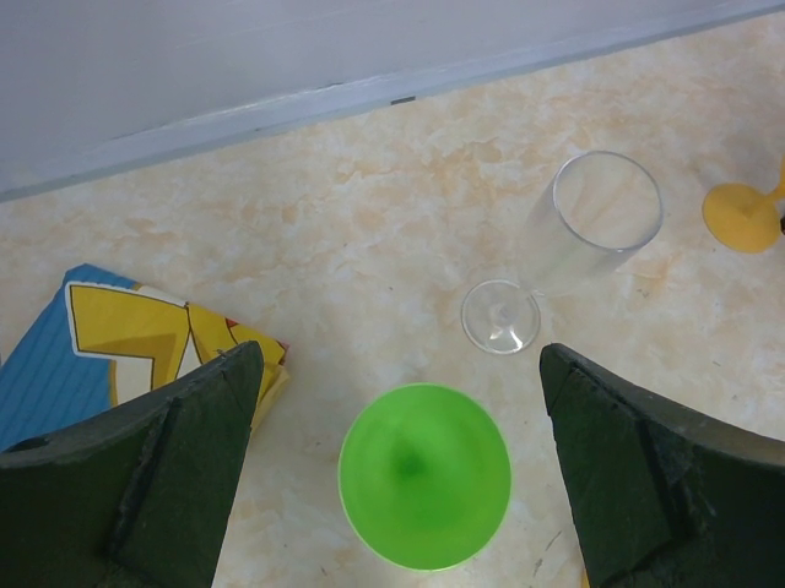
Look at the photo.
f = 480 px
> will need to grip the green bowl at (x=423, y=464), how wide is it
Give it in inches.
Maybe 3.2 inches.
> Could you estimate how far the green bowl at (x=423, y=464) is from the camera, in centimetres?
Its depth is about 25.7 centimetres.
